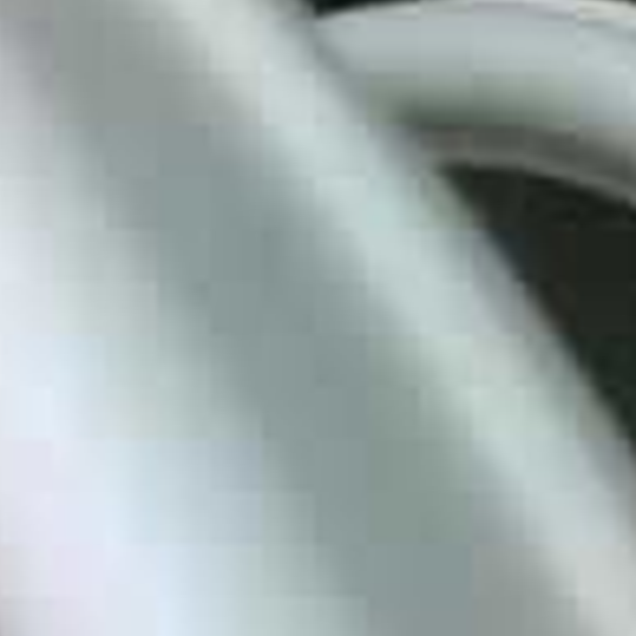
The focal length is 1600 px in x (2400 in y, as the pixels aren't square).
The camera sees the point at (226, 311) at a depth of 2.5 inches.
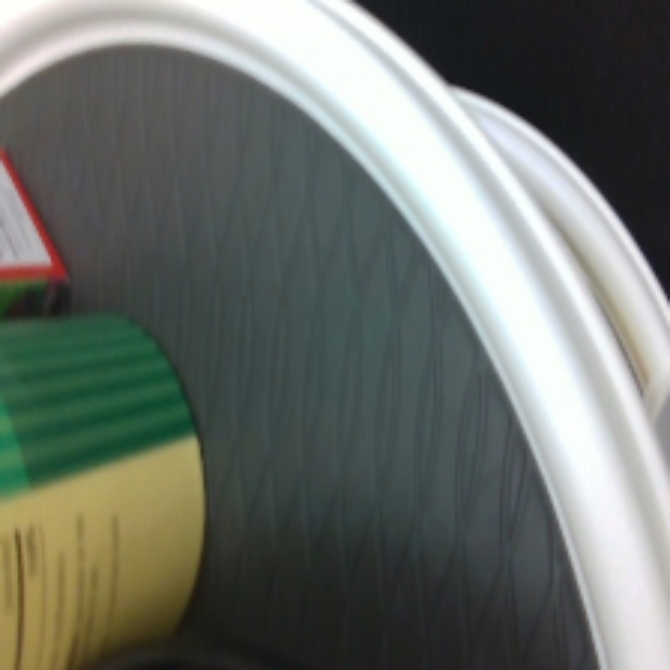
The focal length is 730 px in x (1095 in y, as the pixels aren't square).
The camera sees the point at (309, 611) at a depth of 6.7 inches.
